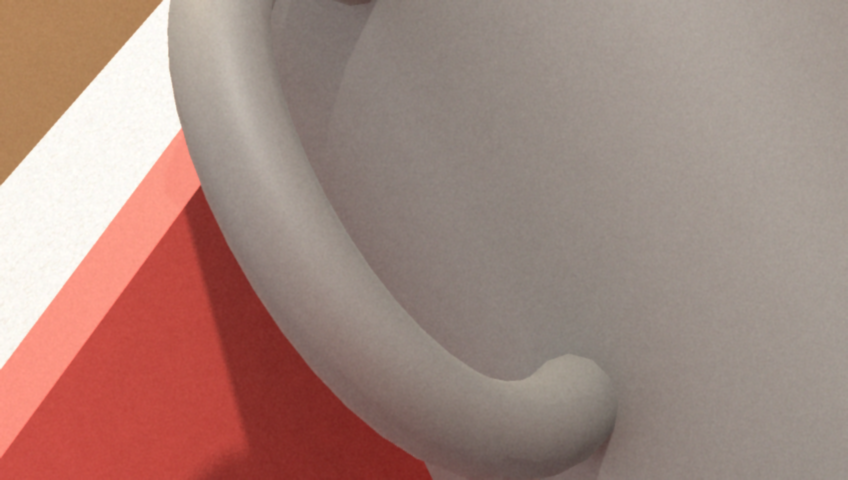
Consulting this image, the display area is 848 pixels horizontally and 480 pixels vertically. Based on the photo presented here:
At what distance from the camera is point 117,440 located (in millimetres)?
289

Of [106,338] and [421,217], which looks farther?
[106,338]

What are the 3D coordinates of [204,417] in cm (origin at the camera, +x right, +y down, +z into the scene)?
(-2.8, 2.2, 29.9)

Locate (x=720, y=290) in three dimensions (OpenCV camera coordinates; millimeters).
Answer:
(29, 5, 233)

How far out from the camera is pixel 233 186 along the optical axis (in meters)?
0.21

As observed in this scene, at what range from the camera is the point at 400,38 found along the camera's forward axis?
0.24 meters

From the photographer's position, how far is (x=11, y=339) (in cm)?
54.1

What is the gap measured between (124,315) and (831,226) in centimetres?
9.5

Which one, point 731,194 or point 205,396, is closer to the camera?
point 731,194

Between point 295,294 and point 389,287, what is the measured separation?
0.04m

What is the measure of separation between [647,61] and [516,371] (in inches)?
1.36

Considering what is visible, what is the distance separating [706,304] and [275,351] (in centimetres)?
8.8

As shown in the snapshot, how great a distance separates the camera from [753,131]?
236mm

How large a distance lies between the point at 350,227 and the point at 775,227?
49 millimetres

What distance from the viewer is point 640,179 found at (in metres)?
0.24

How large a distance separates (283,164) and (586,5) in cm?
4.1

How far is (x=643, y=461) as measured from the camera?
23.6cm

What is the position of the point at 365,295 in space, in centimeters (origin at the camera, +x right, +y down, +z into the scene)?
(-0.5, 0.5, 21.3)

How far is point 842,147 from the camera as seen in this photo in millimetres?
237

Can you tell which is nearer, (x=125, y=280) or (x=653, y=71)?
(x=653, y=71)

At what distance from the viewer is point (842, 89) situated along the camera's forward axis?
23.9cm
